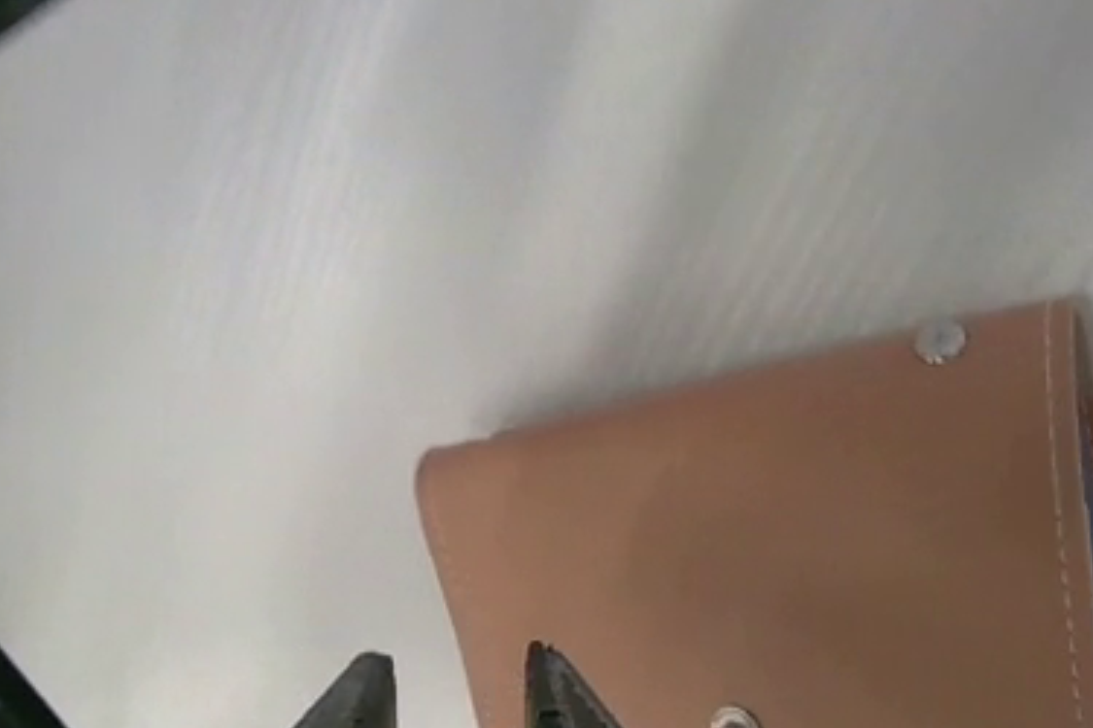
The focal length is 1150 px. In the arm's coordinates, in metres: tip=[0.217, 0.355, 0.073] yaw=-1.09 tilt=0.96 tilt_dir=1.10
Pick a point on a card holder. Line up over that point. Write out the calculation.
Card holder: pixel (811, 583)
Spot straight below the gripper: (642, 614)
Gap right in the image: about 0.028 m
Gap up in the image: about 0.008 m
Image right, in the arm's axes = (cos(yaw), sin(yaw)) = (cos(-1.09), sin(-1.09)) = (0.462, -0.887)
Image up, in the arm's axes = (-sin(yaw), cos(yaw)) = (0.887, 0.462)
Move = gap right * image right + gap up * image up = 0.028 * (0.462, -0.887) + 0.008 * (0.887, 0.462) = (0.020, -0.021) m
Goal = tip + move = (0.217, 0.355) + (0.020, -0.021) = (0.237, 0.334) m
Length of the move = sqrt(0.020^2 + (-0.021)^2) = 0.029 m
Already lined up (within 0.02 m)? 0.029 >= 0.02, so no
